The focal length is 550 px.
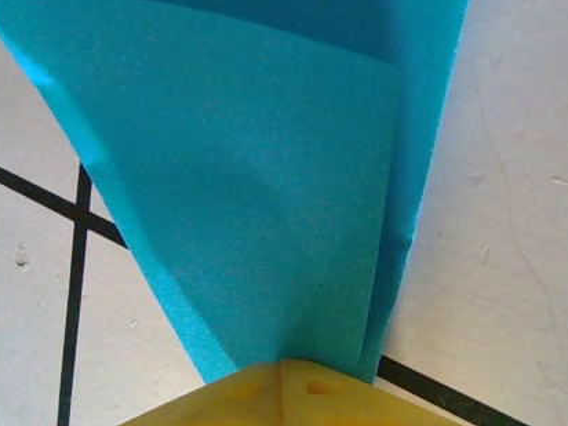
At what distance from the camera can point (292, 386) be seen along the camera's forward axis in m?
0.08

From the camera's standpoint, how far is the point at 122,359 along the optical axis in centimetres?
11.5

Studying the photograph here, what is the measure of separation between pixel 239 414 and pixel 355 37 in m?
0.05

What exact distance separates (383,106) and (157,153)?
0.04m

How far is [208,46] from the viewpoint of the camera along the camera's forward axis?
3.28 inches

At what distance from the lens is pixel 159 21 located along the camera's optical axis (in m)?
0.09

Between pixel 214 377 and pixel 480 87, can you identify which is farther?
pixel 214 377

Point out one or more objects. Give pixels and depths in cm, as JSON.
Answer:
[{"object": "paper", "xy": [243, 61], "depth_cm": 8.1}]

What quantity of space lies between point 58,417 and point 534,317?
0.363 feet

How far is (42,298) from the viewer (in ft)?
0.41

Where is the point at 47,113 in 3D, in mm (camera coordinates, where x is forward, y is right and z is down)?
(110, -49, -20)

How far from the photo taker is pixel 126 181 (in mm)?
98

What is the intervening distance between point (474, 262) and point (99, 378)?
8.6 centimetres

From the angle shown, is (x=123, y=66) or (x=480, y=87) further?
(x=123, y=66)

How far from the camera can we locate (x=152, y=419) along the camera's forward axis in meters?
0.07

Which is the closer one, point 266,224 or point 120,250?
point 266,224

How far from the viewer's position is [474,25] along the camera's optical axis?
0.224 feet

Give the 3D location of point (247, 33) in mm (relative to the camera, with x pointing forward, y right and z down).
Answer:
(80, -5, -27)
